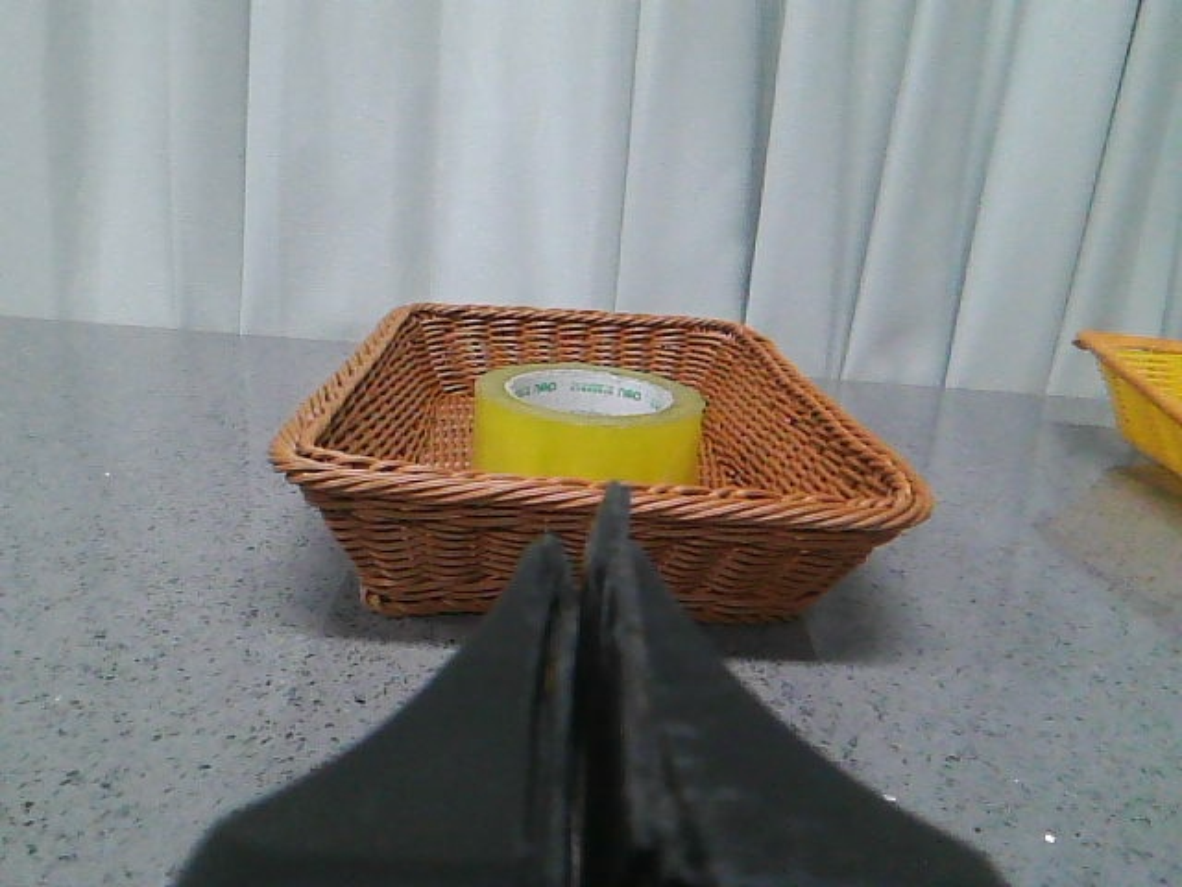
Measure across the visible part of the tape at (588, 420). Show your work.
True span: about 10.3 cm
Edge pixels: (475, 414), (700, 430)
Span in pixels = sqrt((700 - 475)^2 + (430 - 414)^2) = 226 px
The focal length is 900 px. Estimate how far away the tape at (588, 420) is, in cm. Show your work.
Depth = focal length * true span / span in pixels = 900 * 10.3 / 226 = 41.0 cm
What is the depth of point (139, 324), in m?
0.778
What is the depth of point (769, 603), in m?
0.347
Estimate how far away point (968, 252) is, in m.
0.810
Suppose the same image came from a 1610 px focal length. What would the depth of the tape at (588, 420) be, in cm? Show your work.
Depth = focal length * true span / span in pixels = 1610 * 10.3 / 226 = 73.4 cm
